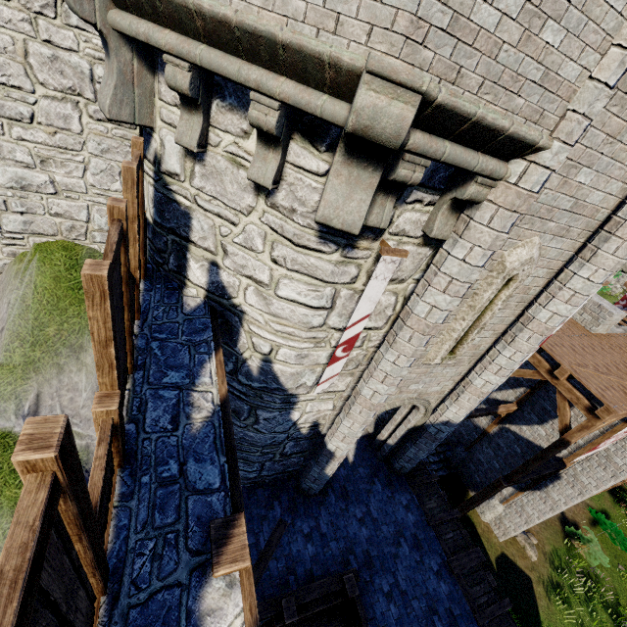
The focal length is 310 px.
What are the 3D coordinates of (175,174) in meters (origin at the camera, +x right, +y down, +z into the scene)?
(-1.84, -1.86, 4.20)

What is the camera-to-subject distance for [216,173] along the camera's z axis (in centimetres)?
393

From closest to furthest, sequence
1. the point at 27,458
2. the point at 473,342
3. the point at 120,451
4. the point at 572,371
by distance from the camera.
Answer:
the point at 27,458
the point at 120,451
the point at 473,342
the point at 572,371

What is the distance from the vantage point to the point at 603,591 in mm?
14664

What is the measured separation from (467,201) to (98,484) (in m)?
4.26

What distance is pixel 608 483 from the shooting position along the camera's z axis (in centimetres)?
1129

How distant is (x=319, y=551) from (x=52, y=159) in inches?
382

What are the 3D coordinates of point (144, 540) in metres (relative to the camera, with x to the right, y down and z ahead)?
(-1.38, 1.85, 2.56)

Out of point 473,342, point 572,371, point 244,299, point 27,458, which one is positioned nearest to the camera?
point 27,458

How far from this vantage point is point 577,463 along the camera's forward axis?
12.2 metres

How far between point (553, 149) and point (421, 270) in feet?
6.39

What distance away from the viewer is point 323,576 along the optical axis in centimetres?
689

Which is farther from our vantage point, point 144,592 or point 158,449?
point 158,449

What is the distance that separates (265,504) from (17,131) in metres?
8.89

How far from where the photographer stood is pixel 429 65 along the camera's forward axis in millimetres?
2383

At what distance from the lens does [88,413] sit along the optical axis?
6.62m

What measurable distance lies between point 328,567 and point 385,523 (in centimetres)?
191

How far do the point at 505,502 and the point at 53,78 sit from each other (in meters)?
20.5

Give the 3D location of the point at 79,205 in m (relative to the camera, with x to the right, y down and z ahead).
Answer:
(-4.63, -2.15, 6.22)

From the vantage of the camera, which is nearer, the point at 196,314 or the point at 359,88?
the point at 359,88

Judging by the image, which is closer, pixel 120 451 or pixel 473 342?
pixel 120 451

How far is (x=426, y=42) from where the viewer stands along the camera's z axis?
2281 millimetres

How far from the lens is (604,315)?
11.5 metres
